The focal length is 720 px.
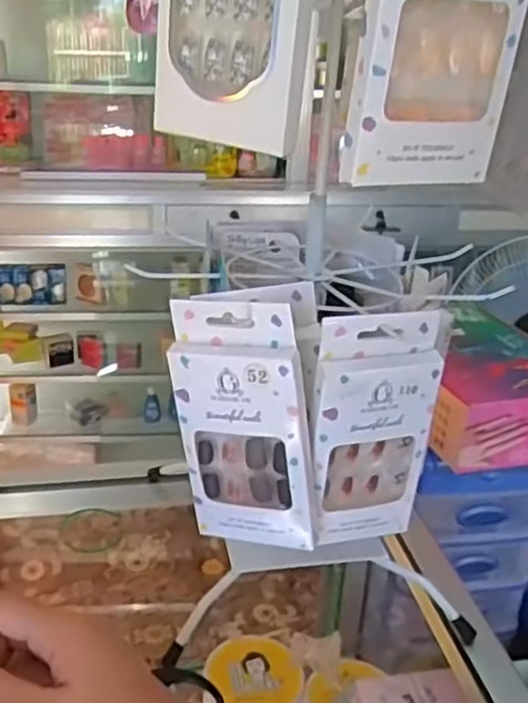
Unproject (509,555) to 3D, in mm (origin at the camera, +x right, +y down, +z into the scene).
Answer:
(230, 192, 703)

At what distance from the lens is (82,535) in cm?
192.5

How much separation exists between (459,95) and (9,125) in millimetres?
1851

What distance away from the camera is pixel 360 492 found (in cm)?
41.9

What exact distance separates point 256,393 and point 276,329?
0.03 meters

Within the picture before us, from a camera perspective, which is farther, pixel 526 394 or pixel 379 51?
pixel 526 394

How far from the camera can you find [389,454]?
1.359 ft

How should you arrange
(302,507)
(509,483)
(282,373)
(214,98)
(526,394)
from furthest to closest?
(509,483) → (526,394) → (302,507) → (282,373) → (214,98)

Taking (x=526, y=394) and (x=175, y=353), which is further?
(x=526, y=394)

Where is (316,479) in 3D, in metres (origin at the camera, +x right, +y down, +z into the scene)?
(0.028, 0.070, 0.399)

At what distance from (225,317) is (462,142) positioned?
0.14 m

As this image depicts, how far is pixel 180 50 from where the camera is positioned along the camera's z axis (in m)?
0.32

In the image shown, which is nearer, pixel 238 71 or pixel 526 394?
pixel 238 71

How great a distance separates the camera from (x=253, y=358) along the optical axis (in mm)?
361

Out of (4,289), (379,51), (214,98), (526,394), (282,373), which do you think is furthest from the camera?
(4,289)

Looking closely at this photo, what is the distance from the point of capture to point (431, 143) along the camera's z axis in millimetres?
309

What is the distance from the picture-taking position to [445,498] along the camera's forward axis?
2.154 ft

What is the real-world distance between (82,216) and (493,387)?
1428 millimetres

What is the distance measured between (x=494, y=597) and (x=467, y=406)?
0.24m

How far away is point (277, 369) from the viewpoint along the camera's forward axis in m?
0.36

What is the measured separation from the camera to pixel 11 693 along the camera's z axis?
0.32m

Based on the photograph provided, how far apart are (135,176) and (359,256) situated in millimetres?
1463

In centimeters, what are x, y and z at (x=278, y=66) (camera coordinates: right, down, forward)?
(0.6, -11.6, 29.1)
